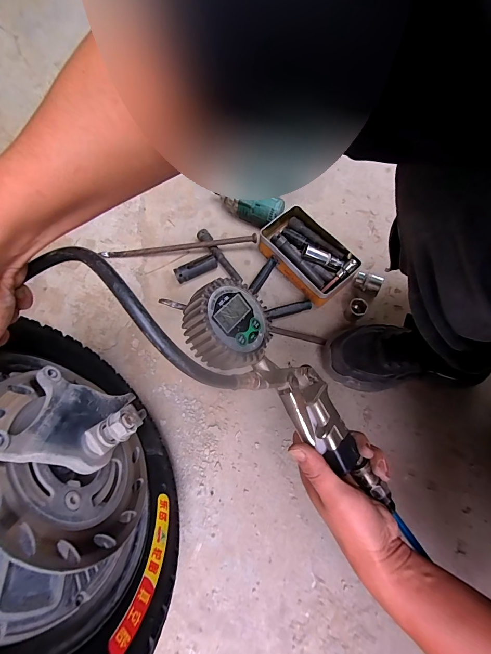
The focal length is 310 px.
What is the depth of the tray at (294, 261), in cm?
59.8
